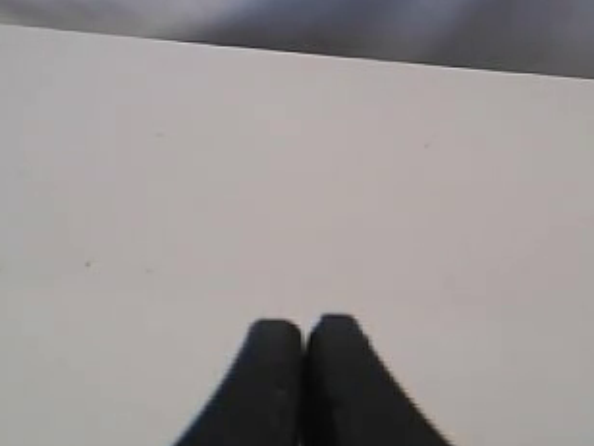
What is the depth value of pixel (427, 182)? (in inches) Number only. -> 21.5
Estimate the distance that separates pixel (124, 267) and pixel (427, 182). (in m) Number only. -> 0.186
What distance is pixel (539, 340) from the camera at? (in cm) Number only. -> 43.3
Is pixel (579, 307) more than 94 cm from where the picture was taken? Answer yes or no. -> no
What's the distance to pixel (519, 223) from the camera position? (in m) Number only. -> 0.514
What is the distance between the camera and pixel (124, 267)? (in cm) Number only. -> 45.7
